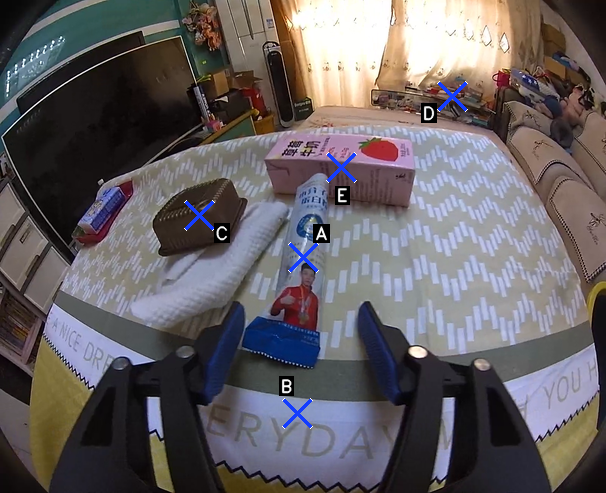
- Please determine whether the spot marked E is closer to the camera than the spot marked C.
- nope
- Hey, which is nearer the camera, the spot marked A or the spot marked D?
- the spot marked A
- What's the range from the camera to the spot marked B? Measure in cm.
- about 9.3 cm
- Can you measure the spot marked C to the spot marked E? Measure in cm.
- about 10.5 cm
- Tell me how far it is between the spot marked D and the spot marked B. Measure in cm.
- about 252.5 cm
